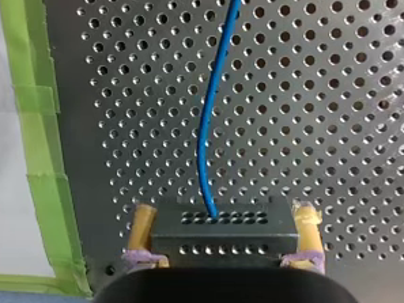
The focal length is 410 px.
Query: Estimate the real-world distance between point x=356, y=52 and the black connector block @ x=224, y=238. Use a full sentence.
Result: Point x=356, y=52 and the black connector block @ x=224, y=238 are 26 centimetres apart.
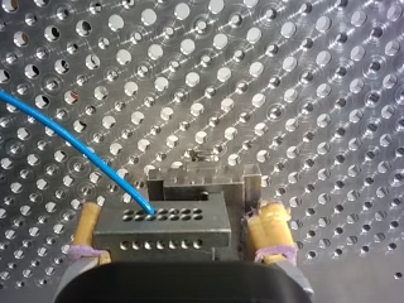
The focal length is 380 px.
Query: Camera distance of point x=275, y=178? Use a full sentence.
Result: The z-distance from the camera to point x=275, y=178 is 30 centimetres.
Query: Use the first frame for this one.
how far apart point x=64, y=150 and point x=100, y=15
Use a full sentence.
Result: The distance separating point x=64, y=150 and point x=100, y=15 is roughly 13 centimetres.
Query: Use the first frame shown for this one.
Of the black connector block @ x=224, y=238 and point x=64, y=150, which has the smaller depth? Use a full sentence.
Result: In the comparison between the black connector block @ x=224, y=238 and point x=64, y=150, the closer to the camera is the black connector block @ x=224, y=238.
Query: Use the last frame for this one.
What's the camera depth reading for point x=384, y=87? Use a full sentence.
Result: The distance between the lens and point x=384, y=87 is 27 centimetres.
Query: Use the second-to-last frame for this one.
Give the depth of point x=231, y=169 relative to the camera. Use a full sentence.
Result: The distance from the camera to point x=231, y=169 is 37 centimetres.
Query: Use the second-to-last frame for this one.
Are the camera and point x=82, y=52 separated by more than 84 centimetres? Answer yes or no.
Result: no
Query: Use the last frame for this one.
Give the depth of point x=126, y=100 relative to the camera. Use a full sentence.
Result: Seen from the camera, point x=126, y=100 lies at a depth of 27 centimetres.
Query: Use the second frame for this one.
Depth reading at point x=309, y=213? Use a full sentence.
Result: The depth at point x=309, y=213 is 31 centimetres.
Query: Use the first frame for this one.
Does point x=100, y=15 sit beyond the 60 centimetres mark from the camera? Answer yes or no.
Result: no
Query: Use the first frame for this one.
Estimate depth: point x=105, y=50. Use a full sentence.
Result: The z-distance from the camera to point x=105, y=50 is 35 centimetres.
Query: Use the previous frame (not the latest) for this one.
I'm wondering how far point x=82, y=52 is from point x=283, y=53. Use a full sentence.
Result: The actual distance between point x=283, y=53 and point x=82, y=52 is close to 17 centimetres.
